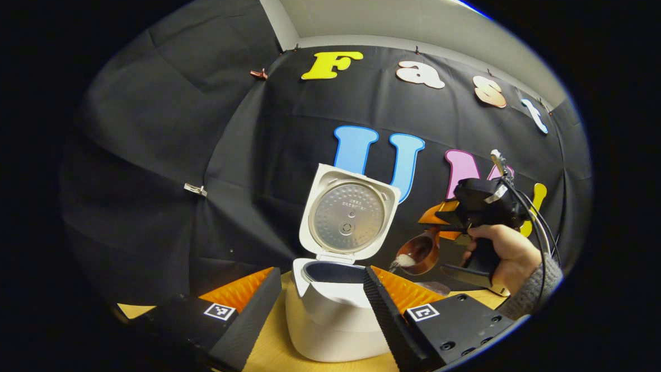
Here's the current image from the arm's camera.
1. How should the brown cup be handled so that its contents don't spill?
Grip it firmly and keep it upright until it is over the place to pour.
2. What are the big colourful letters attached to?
A black cloth backdrop
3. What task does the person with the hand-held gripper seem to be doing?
They seem to be using the gripper to bring a cup of something white to the open rice cooker, probably to pour it in.
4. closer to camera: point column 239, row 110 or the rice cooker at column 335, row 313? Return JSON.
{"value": "rice cooker at column 335, row 313"}
